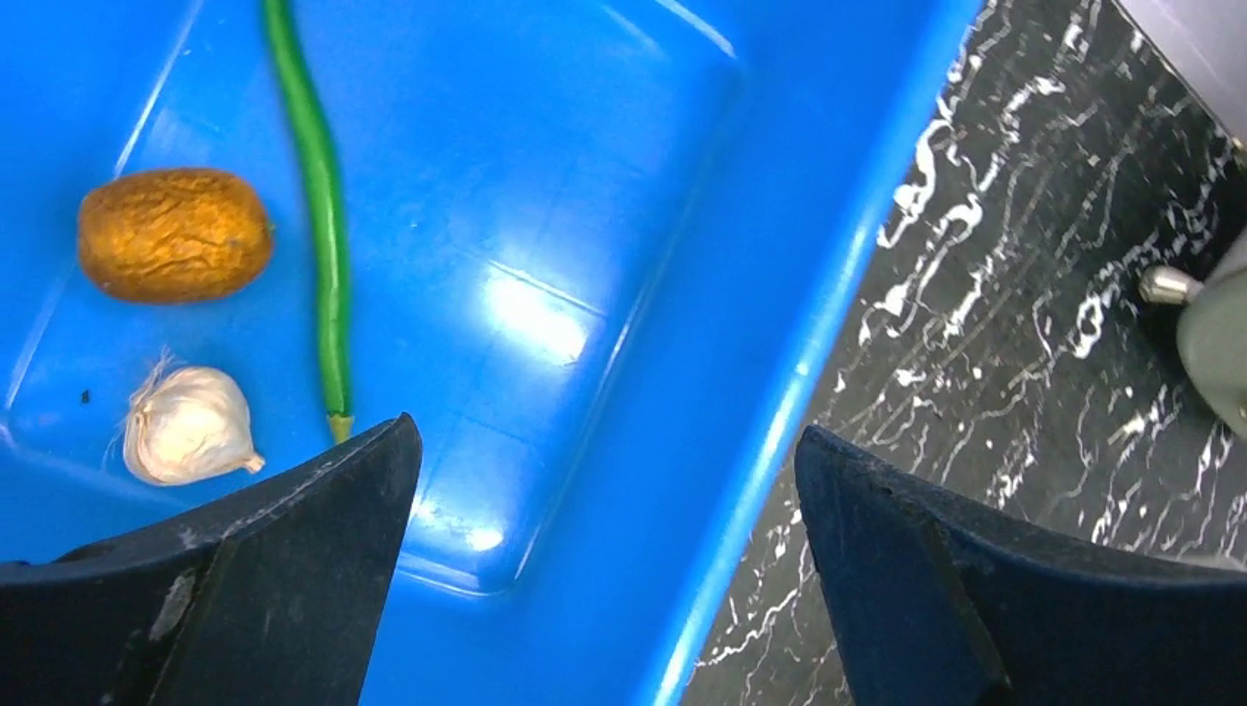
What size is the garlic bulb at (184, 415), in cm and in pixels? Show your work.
Real size ≈ 4.6 cm
Edge pixels: (176, 370), (197, 481)
Apparent size = √((197 − 176)² + (481 − 370)²) = 113 px
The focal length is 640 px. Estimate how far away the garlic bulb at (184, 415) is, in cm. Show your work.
Depth = focal length × real size ÷ apparent size = 640 × 4.6 ÷ 113 = 26.1 cm
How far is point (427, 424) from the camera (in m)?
0.312
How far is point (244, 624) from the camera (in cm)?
8.1
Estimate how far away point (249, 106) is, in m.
0.277
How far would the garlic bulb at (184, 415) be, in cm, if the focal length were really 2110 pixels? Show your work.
Depth = focal length × real size ÷ apparent size = 2110 × 4.6 ÷ 113 = 85.9 cm
